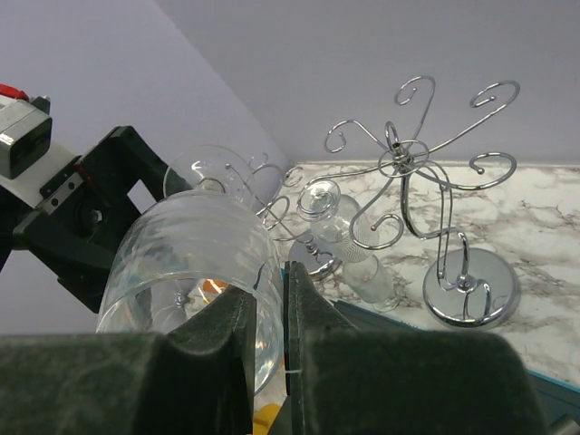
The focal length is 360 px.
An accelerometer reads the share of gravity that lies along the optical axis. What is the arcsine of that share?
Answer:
37 deg.
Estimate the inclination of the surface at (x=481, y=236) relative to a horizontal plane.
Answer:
0 deg.
